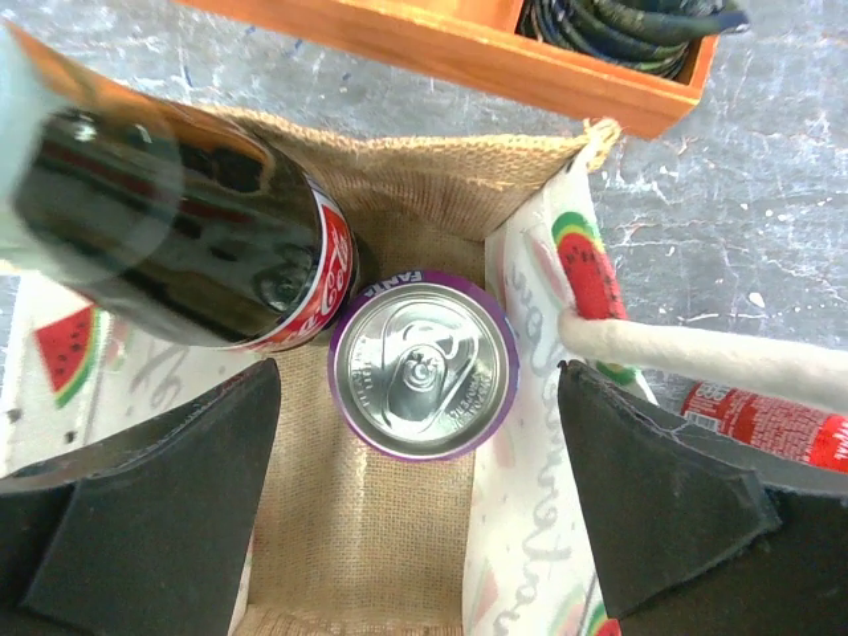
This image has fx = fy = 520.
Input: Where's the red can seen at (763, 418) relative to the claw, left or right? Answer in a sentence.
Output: To center on the red can seen at (763, 418), the arm must translate right.
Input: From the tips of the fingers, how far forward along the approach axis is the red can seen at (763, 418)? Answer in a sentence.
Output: Projected onto the approach axis, the distance from the fingertips to the red can seen at (763, 418) comes to 1.5 cm.
